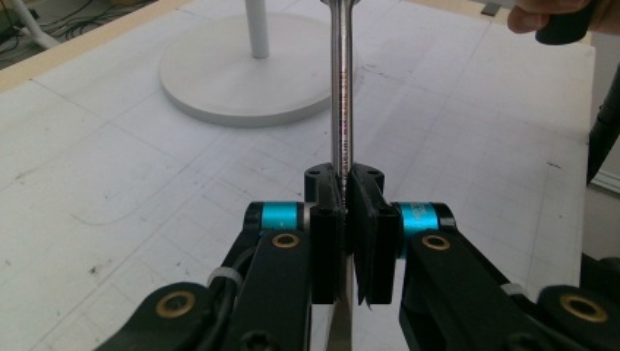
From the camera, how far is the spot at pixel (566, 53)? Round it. The depth is 37 cm.
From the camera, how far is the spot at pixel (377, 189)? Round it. The depth is 9 cm.
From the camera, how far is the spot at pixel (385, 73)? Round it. The depth is 34 cm.
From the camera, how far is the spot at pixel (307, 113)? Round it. The depth is 29 cm.
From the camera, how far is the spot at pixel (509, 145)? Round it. The depth is 27 cm.
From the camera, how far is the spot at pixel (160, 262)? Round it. The depth is 20 cm.
